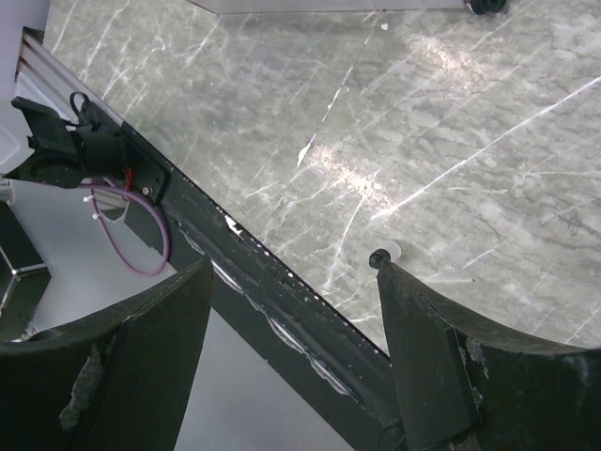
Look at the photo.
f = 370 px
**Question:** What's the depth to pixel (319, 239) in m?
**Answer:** Roughly 0.39 meters

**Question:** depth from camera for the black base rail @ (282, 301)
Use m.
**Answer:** Roughly 0.43 meters

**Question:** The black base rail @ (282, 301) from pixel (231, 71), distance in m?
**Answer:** Roughly 0.27 meters

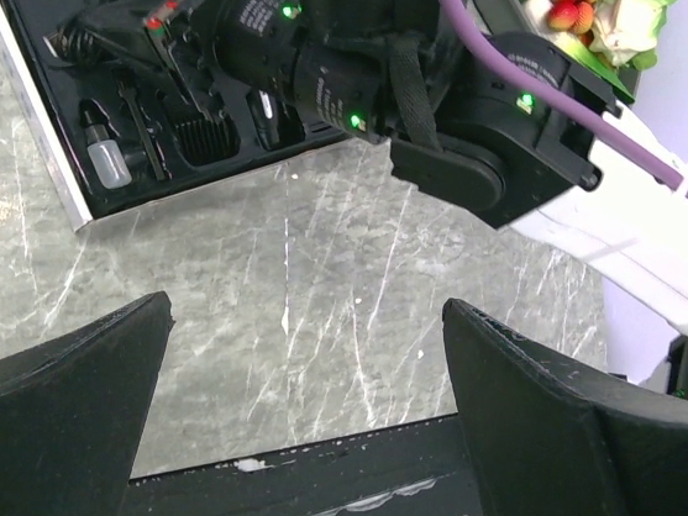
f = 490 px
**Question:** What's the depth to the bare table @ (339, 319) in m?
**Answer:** Roughly 0.49 meters

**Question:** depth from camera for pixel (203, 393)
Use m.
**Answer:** Roughly 0.40 meters

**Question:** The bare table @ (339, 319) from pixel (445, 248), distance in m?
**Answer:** Roughly 0.18 meters

